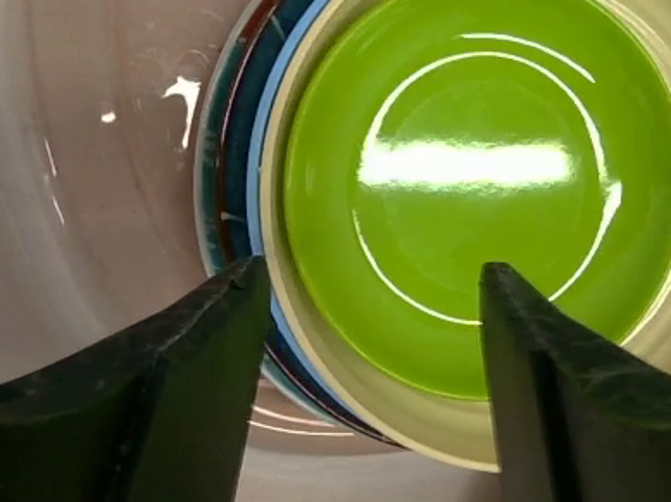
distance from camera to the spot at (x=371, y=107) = 219 millimetres
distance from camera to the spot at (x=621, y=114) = 232 millimetres
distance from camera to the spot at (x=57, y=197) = 254 millimetres
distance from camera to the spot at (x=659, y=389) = 77 millimetres
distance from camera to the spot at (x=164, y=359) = 94 millimetres
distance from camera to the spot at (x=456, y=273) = 235 millimetres
